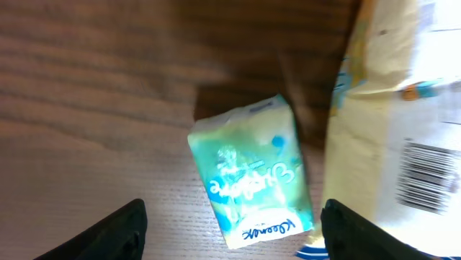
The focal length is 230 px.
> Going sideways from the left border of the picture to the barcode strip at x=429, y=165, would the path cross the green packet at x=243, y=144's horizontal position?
yes
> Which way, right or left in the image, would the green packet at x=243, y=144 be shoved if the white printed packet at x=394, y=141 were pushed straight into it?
left
